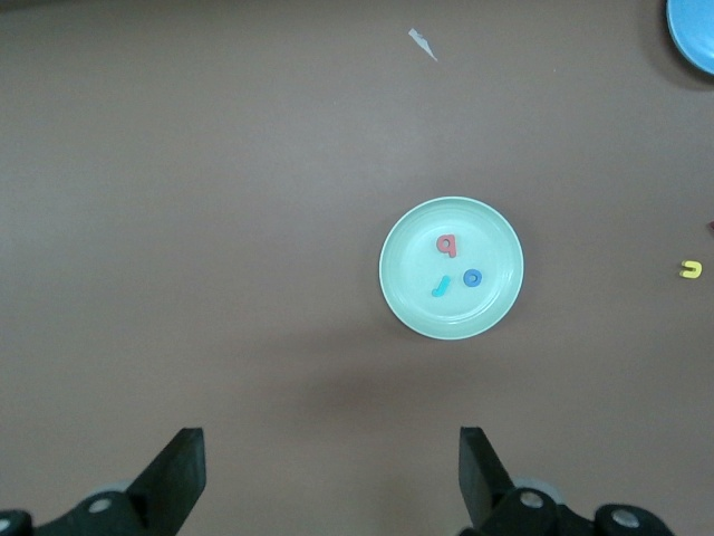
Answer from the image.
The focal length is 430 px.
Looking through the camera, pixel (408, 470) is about 66 centimetres away.
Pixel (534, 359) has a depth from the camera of 63 centimetres.
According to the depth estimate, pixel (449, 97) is 59 centimetres from the camera.
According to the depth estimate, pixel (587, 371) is 63 centimetres from the camera.
